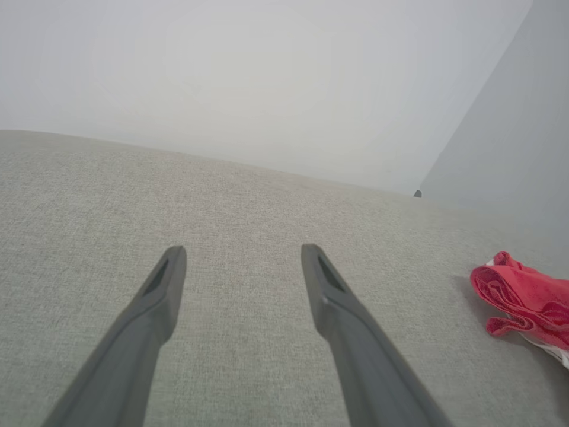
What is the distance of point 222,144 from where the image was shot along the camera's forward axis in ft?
2.053

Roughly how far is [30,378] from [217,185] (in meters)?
0.242

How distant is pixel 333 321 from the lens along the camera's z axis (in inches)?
3.08

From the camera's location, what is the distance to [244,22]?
1.629ft

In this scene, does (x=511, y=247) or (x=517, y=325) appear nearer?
(x=517, y=325)

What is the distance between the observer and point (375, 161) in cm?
71.7

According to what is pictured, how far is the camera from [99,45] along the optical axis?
1.546 feet

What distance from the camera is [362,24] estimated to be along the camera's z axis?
1.749ft

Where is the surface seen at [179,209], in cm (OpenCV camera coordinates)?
(-10.6, -0.5, 28.4)

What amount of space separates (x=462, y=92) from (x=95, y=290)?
2.482ft

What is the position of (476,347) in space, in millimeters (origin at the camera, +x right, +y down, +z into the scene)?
(155, 109, 253)

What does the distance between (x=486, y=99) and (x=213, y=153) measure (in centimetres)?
57.9

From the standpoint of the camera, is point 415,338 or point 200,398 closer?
point 200,398

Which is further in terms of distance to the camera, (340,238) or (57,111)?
(57,111)

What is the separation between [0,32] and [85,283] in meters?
0.574

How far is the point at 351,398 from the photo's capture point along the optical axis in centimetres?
6.7

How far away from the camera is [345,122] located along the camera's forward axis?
64.5 cm

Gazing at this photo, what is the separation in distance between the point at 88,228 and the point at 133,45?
1.387 ft

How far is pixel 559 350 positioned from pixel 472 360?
0.078 metres

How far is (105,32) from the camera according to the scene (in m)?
0.462

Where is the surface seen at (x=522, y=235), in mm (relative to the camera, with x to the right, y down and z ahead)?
(362, 33, 476)

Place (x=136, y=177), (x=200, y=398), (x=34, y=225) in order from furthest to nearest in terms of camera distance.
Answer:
(x=136, y=177)
(x=34, y=225)
(x=200, y=398)

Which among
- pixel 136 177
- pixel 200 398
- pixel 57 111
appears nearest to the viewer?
pixel 200 398
